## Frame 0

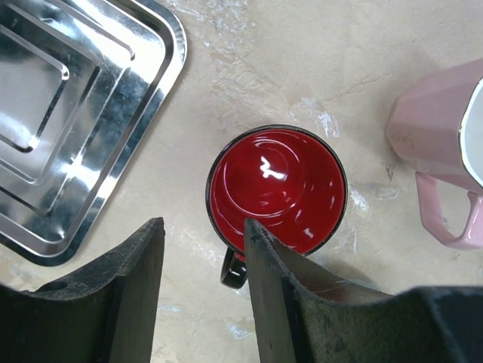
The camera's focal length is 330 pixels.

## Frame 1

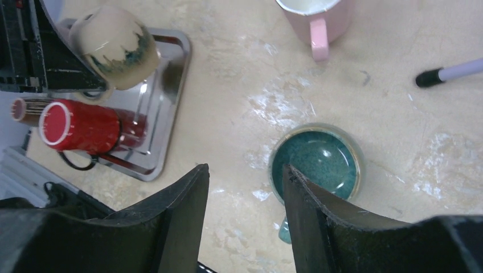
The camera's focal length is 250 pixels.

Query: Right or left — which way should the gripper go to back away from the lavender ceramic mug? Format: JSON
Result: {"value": "left"}
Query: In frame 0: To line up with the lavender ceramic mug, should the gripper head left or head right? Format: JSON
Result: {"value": "right"}
